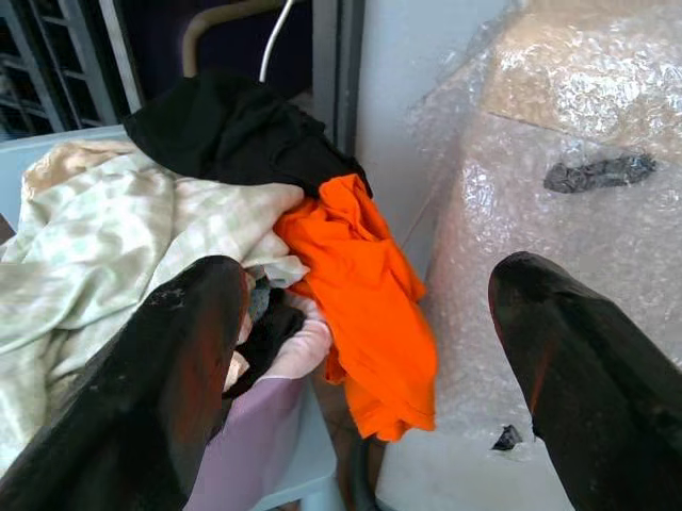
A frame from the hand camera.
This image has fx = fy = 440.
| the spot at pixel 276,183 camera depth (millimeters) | 419 |
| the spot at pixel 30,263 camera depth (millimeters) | 378 |
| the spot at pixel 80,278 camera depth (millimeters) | 328 |
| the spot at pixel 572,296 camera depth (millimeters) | 75 |
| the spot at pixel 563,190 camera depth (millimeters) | 257 |
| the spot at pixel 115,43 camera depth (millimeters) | 1185 |
